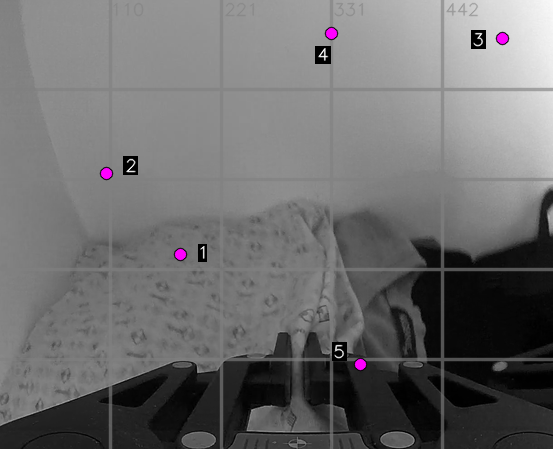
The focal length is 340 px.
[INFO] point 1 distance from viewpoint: 32.1 cm
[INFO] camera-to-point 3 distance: 27.2 cm
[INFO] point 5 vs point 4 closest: point 5
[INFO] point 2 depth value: 35.7 cm
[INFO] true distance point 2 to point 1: 14.3 cm
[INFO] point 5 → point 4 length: 31.0 cm
